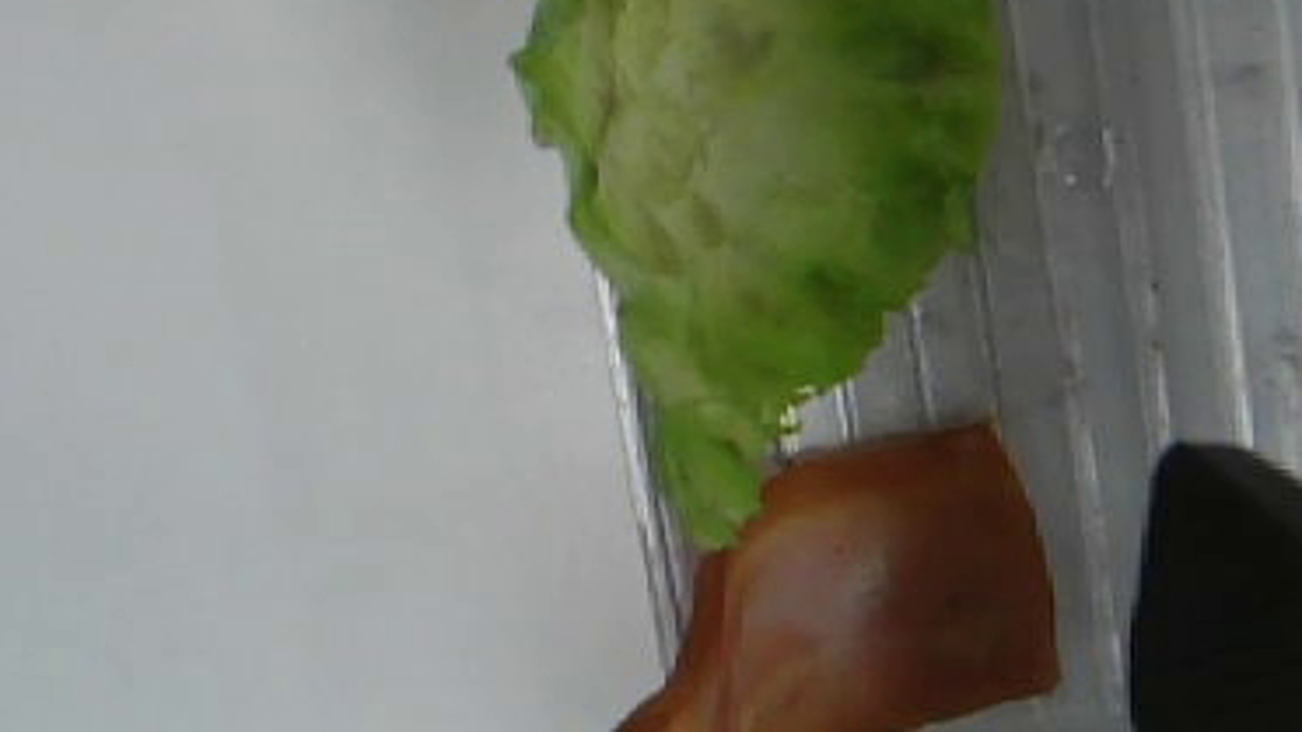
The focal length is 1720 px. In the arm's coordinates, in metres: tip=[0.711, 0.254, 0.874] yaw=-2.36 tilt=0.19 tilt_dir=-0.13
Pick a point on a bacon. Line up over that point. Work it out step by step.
Bacon: pixel (876, 604)
Spot straight below the gripper: (615, 245)
Gap right in the image ≈ 0.038 m
Gap up in the image ≈ -0.067 m
Image right, in the arm's axes = (cos(yaw), sin(yaw)) = (cos(-2.36), sin(-2.36)) = (-0.710, -0.704)
Image up, in the arm's axes = (-sin(yaw), cos(yaw)) = (0.704, -0.710)
Move = gap right * image right + gap up * image up = 0.038 * (-0.710, -0.704) + (-0.067) * (0.704, -0.710) = (-0.074, 0.021) m
Target = tip + move = (0.711, 0.254) + (-0.074, 0.021) = (0.637, 0.275) m
Length of the move = sqrt((-0.074)^2 + 0.021^2) = 0.077 m
Lined up to begin with (within 0.02 m)? 0.077 >= 0.02, so no
